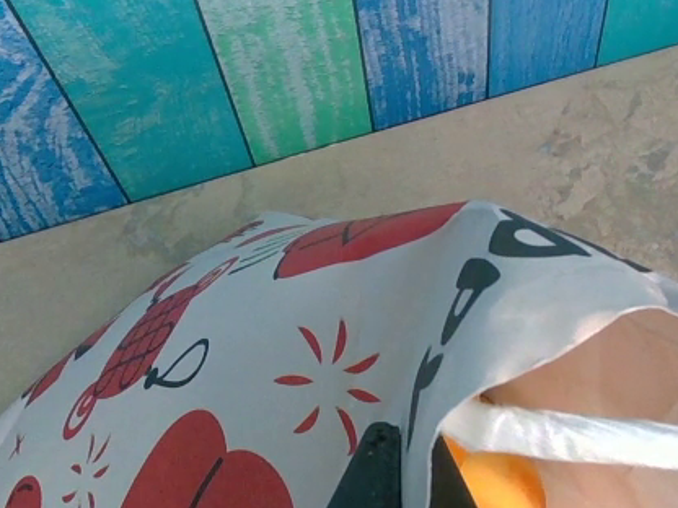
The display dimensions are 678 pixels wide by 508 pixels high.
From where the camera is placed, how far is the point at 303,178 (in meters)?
0.452

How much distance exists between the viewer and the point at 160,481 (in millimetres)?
134

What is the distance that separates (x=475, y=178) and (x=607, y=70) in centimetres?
15.1

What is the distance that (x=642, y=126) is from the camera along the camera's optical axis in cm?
43.4

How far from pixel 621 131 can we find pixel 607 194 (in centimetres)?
6.2

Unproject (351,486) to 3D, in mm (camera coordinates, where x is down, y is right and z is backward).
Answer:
(26, 2, -73)

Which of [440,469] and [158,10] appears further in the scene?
[158,10]

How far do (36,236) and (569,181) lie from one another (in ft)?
1.205

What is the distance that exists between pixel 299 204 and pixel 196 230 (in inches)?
2.79

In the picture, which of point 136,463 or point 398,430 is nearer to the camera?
point 398,430

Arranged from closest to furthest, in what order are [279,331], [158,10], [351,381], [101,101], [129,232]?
[351,381], [279,331], [158,10], [101,101], [129,232]

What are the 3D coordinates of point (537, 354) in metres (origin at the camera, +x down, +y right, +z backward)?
(0.012, 0.025, -0.078)

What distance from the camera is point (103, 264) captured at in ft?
1.423

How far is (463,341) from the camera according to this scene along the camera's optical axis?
0.085 metres

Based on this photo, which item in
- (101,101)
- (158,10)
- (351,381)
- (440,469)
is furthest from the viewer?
(101,101)

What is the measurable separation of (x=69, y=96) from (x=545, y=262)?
0.387 m

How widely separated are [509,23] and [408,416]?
419 millimetres

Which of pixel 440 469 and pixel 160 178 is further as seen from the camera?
pixel 160 178

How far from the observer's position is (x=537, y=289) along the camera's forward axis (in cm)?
8.6

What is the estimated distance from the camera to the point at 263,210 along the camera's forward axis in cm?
43.9

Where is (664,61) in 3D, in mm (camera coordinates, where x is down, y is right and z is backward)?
(-150, 253, -468)

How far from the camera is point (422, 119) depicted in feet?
1.535

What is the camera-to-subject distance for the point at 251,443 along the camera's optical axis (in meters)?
0.122
